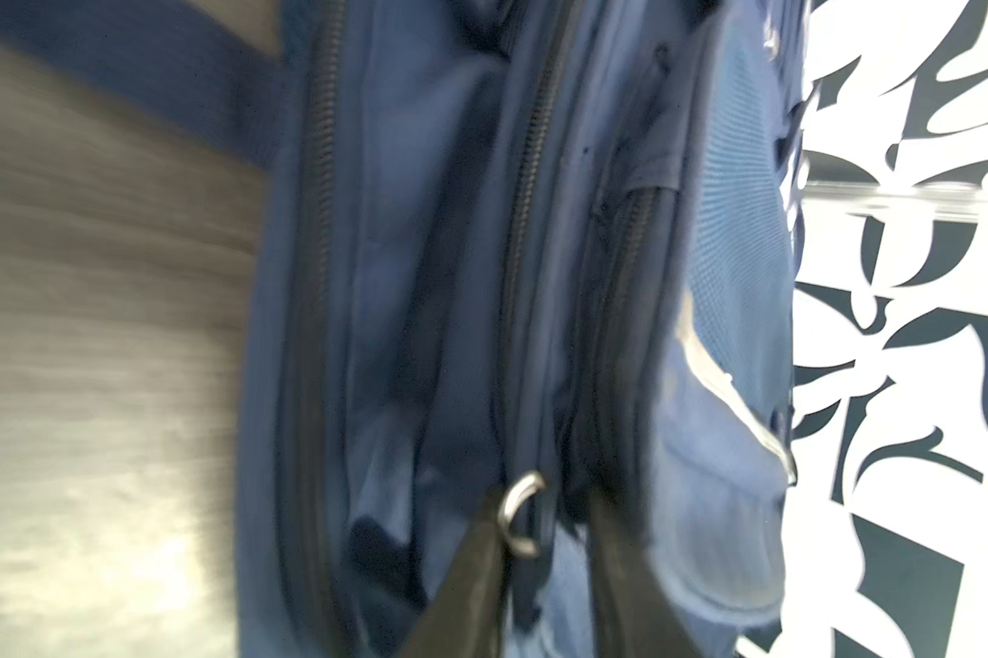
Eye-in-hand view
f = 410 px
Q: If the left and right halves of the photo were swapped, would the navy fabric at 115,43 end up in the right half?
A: Yes
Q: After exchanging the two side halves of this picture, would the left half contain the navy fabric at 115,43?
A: No
